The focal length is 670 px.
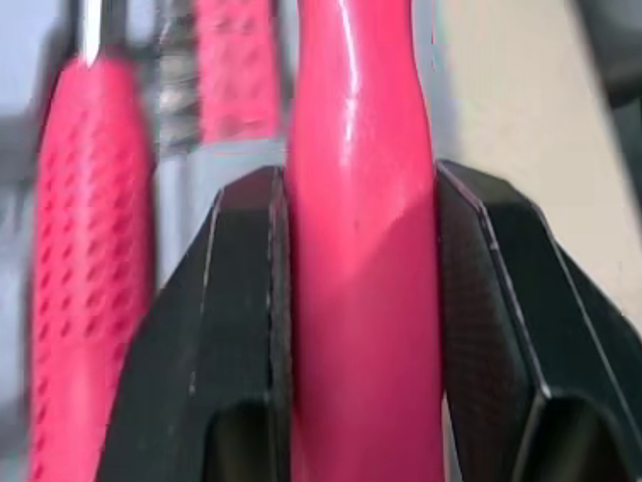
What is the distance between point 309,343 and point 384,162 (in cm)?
2.5

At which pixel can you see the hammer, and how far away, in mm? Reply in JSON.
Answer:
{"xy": [85, 214], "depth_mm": 116}

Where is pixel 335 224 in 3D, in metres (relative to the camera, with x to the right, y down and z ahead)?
(0.002, -0.002, 0.084)

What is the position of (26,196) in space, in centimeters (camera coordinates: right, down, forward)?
(-5.8, -0.9, 13.0)

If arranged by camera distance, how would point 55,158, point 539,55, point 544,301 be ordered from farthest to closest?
1. point 539,55
2. point 55,158
3. point 544,301

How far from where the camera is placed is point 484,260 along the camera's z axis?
0.228 feet

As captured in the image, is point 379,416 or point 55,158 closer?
point 379,416

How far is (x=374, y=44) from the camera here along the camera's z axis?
0.289ft

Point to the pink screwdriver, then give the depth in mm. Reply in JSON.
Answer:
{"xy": [354, 28], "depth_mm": 88}

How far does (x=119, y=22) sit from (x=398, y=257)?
0.09 m

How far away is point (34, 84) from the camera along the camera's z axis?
0.12 m

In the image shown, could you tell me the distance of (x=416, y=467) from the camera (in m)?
0.08

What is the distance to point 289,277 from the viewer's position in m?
0.08

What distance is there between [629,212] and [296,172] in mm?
116

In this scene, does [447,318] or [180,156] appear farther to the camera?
[180,156]

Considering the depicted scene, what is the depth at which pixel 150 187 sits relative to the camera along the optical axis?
0.12 metres

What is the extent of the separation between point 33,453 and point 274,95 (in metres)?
0.07

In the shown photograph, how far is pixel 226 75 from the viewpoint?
5.05 inches

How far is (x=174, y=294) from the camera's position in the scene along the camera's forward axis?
6.7cm
